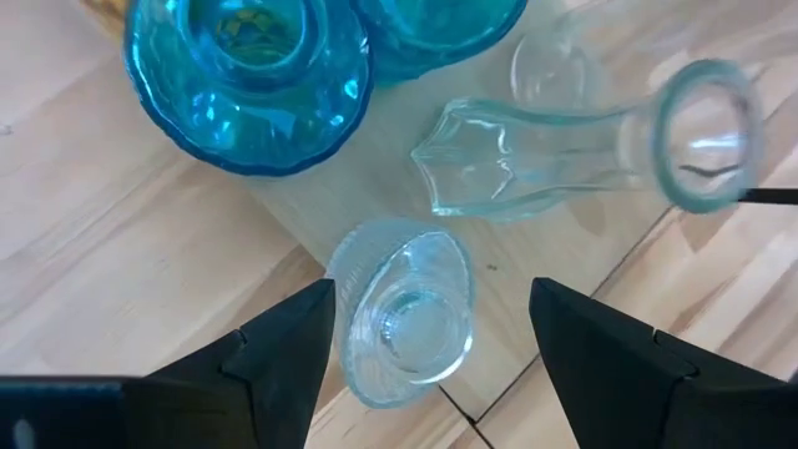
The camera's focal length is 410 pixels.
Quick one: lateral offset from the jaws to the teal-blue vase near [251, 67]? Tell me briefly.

Roughly 1.7 in left.

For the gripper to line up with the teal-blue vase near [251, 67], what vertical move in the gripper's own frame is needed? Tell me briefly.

Target offset 2.3 in up.

